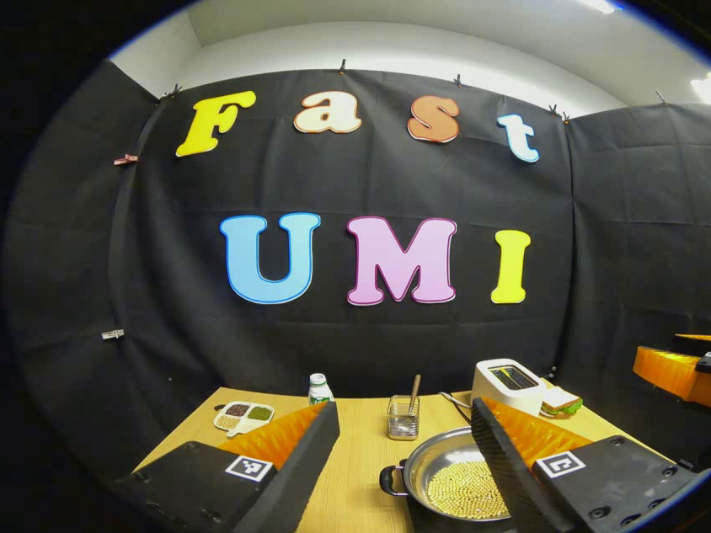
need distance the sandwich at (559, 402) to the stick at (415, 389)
Approx. 39.7 cm.
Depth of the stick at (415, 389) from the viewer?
Approx. 61.5 cm.
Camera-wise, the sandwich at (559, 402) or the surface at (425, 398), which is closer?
The sandwich at (559, 402).
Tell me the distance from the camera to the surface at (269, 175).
Approx. 86.8 cm.
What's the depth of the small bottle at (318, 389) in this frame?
Approx. 56.6 cm.
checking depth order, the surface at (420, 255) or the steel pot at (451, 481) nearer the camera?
The steel pot at (451, 481).
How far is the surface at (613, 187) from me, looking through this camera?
Approx. 70.3 cm.
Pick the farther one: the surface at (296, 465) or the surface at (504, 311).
The surface at (504, 311).
